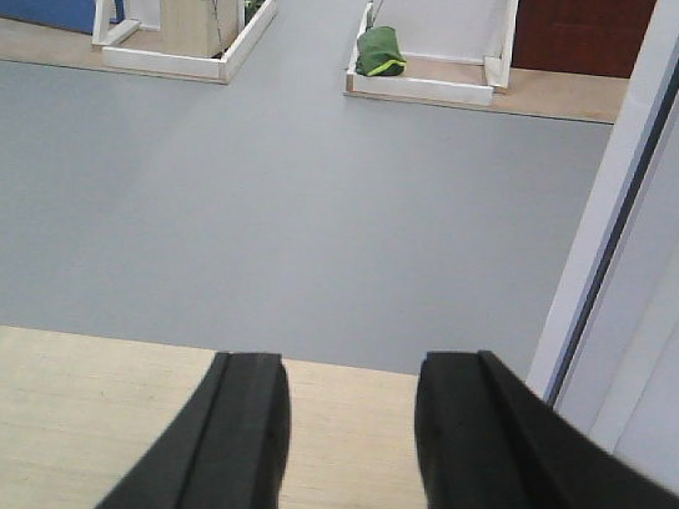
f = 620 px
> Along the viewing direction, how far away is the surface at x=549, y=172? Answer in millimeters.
2136 mm or so.
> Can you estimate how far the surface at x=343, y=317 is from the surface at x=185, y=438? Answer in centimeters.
I'd say 140.6 cm.
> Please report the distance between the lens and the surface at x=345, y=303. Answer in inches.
Depth: 60.5 in.
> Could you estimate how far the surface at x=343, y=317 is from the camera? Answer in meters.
Looks like 1.496 m.
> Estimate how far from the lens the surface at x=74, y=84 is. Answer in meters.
2.494 m from the camera.
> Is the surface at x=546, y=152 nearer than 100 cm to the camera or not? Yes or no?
no
